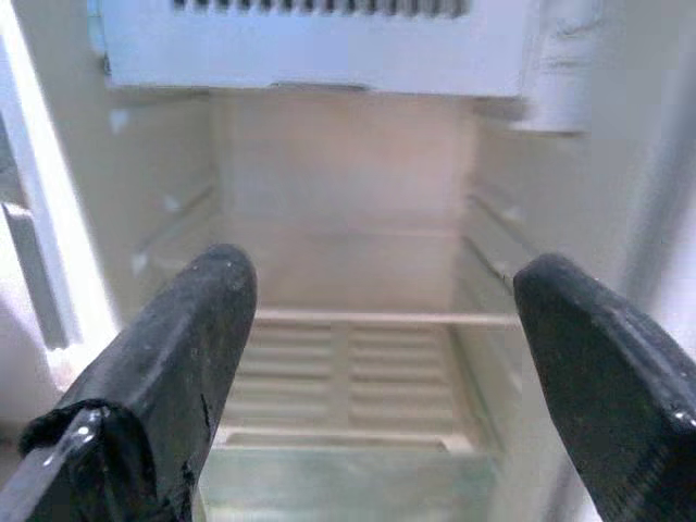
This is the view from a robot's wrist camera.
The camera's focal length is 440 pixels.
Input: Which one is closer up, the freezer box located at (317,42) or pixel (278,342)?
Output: freezer box located at (317,42)
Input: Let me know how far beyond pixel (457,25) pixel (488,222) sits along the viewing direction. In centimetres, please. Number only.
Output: 24.6
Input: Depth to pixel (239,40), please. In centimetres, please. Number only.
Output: 30.4
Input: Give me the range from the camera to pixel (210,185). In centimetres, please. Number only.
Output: 54.8
